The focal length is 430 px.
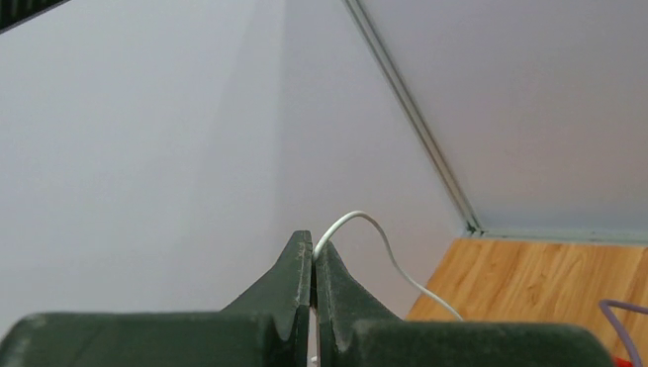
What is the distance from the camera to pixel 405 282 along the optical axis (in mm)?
1061

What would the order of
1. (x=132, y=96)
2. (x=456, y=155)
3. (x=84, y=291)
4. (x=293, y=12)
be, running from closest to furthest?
(x=84, y=291)
(x=132, y=96)
(x=293, y=12)
(x=456, y=155)

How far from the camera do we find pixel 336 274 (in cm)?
10.6

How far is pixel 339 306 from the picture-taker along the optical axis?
8.6 centimetres

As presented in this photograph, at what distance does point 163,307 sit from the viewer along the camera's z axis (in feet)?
2.290

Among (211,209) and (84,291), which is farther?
(211,209)

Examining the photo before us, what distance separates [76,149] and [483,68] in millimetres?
787

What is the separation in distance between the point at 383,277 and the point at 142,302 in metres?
0.550

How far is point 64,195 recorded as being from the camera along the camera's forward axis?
2.039 feet

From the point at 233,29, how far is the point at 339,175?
37.2cm

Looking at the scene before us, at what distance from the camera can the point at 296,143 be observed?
88.5 centimetres

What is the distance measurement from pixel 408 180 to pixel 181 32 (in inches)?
24.87

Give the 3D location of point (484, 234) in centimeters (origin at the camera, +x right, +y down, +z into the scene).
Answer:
(44.6, 14.4, 119.3)

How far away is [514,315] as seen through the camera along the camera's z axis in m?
0.889

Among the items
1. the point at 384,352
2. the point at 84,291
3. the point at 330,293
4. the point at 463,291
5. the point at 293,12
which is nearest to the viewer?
the point at 384,352

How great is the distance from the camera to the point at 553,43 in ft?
2.613

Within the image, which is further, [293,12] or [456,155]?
[456,155]

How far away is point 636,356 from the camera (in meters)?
0.633

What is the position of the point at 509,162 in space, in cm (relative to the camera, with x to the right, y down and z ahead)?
(44.2, -4.9, 102.7)

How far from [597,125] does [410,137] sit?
16.11 inches

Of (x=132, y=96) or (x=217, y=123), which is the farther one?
(x=217, y=123)

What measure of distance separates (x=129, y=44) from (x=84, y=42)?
0.066 m

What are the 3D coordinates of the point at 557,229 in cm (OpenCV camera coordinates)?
(58.1, 11.6, 106.6)
